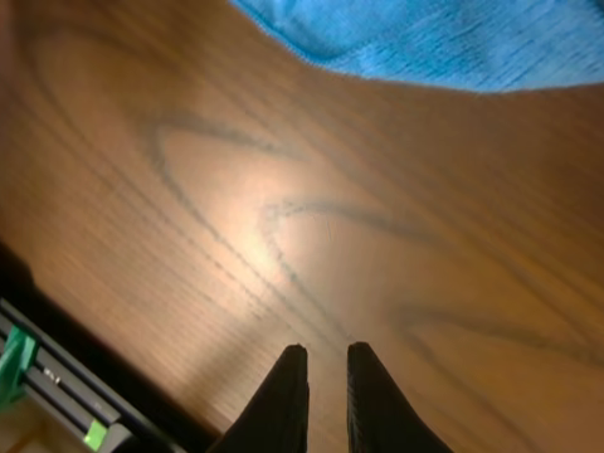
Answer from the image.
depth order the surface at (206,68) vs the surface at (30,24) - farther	surface at (30,24)
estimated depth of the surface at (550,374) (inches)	8.0
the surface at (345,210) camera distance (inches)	8.8
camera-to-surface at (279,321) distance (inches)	9.9
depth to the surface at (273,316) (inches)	9.9
